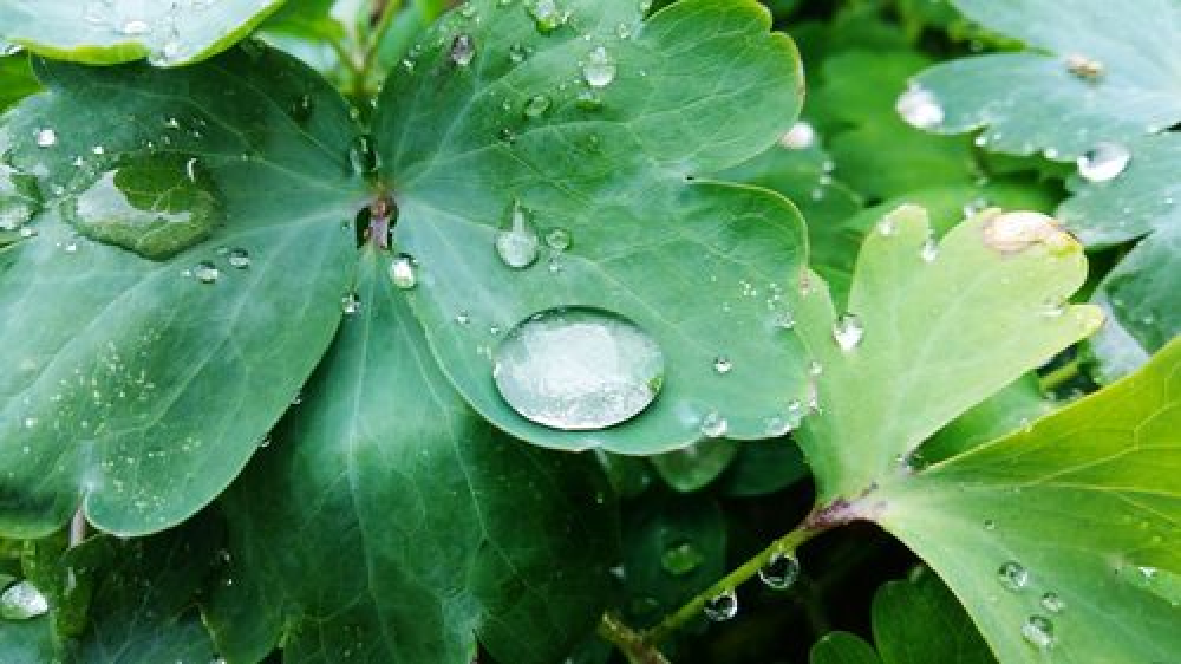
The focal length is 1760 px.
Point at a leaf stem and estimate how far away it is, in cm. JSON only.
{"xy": [735, 577], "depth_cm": 10.6}
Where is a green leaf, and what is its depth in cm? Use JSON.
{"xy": [934, 336], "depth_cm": 10.3}
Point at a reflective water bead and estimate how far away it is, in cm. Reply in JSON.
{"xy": [579, 369], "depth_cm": 9.8}
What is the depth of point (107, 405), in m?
0.099
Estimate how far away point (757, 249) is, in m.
0.101
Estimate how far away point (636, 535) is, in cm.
12.0
